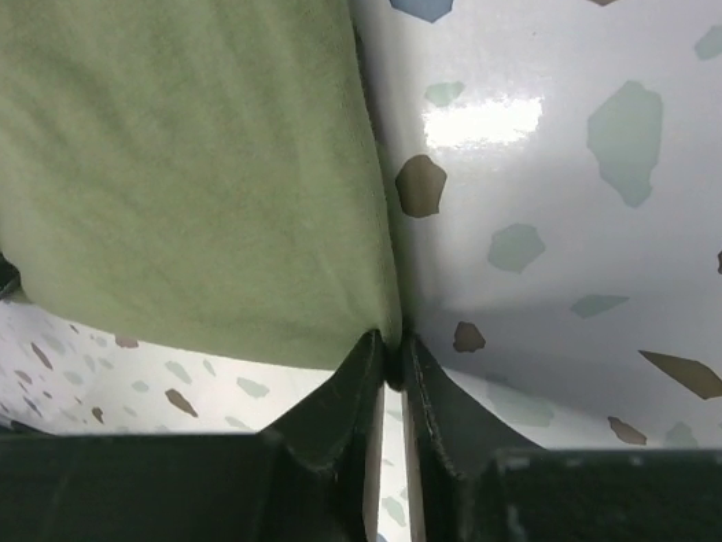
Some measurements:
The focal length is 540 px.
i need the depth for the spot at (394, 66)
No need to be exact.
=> The spot at (394, 66) sits about 11 cm away.
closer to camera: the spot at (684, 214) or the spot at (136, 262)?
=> It looks like the spot at (684, 214) is nearer.
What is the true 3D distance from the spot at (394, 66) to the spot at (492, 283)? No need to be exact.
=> approx 5 cm
